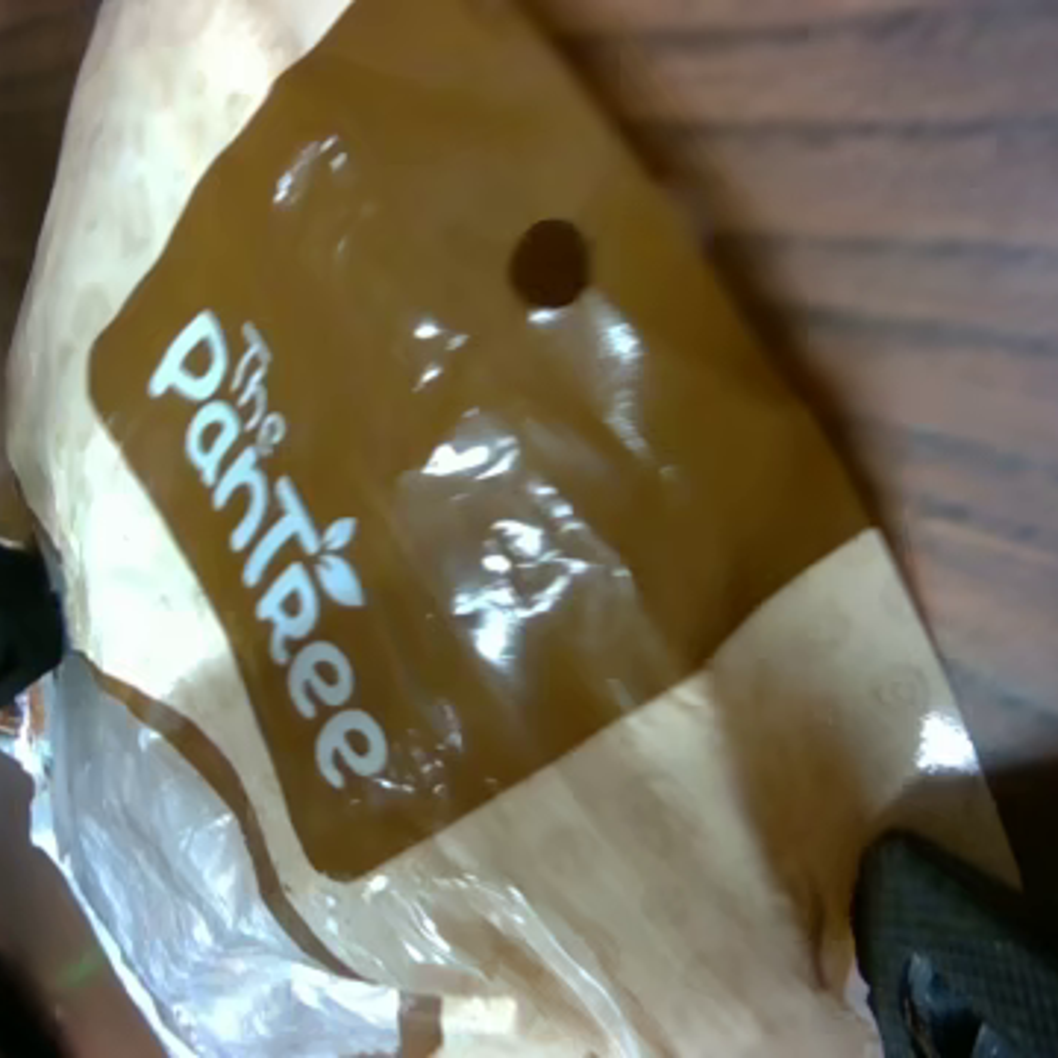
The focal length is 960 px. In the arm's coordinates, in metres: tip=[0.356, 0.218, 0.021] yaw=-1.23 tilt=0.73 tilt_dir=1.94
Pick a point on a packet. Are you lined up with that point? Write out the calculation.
Packet: pixel (501, 718)
Where the gripper would land if it went straight down: (536, 779)
Gap right in the picture ≈ -0.005 m
Gap up in the picture ≈ 0.006 m
Picture right, in the arm's axes = (cos(yaw), sin(yaw)) = (cos(-1.23), sin(-1.23)) = (0.334, -0.942)
Picture up, in the arm's axes = (-sin(yaw), cos(yaw)) = (0.942, 0.334)
Move = gap right * picture right + gap up * picture up = -0.005 * (0.334, -0.942) + 0.006 * (0.942, 0.334) = (0.004, 0.007) m
New position = tip + move = (0.356, 0.218) + (0.004, 0.007) = (0.360, 0.225) m
Length of the move = sqrt(0.004^2 + 0.007^2) = 0.008 m
Lined up (within 0.02 m)? 0.008 < 0.02, so yes
